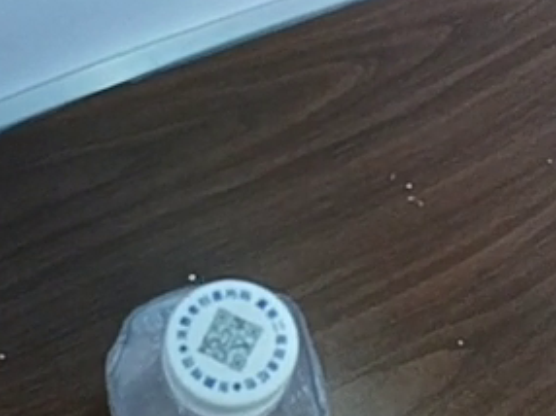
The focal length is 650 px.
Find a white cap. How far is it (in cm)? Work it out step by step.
Pixel: (232, 335)
Opposite edges: (196, 415), (261, 287)
Size in the image = √((261 - 196)² + (415 - 287)²) = 144 px
Physical size ≈ 3.2 cm
Depth = focal length × physical size / size in the image = 650 × 3.2 / 144 = 14.4 cm
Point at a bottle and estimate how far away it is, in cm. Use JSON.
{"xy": [218, 409], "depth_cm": 13.6}
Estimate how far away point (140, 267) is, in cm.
35.3
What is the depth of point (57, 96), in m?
0.407
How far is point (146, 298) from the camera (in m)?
0.344
